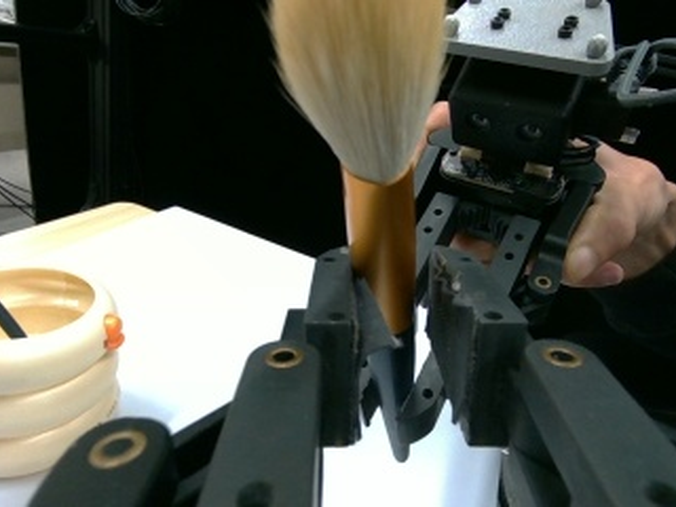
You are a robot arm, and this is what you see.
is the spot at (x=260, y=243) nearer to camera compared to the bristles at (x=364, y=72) no
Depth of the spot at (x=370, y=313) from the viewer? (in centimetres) 8.6 cm
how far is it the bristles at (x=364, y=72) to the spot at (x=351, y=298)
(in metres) 0.039 m
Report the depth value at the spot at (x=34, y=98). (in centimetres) 124.2 cm
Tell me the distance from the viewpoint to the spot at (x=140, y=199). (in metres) 1.470 m
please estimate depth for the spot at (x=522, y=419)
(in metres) 0.071 m
